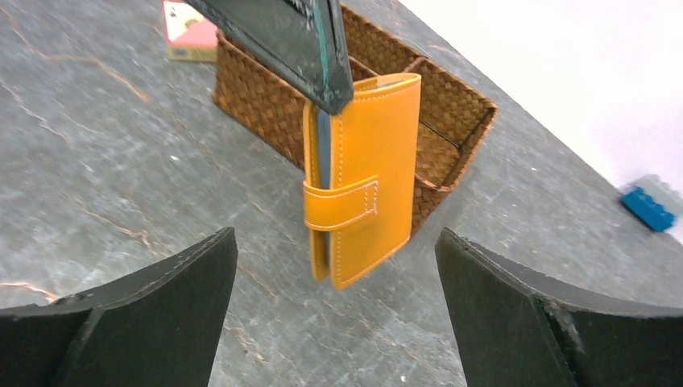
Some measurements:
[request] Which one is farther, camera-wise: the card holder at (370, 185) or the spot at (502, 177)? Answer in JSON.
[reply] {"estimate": "spot at (502, 177)"}
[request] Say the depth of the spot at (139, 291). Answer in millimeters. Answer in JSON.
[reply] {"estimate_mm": 80}
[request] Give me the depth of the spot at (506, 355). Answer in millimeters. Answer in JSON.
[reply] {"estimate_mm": 87}
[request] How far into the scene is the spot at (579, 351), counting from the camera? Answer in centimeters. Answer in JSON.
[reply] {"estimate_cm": 6.0}
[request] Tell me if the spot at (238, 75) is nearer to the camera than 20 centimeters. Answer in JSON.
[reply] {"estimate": false}
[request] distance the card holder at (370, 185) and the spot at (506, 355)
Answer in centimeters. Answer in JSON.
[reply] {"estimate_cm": 9.8}
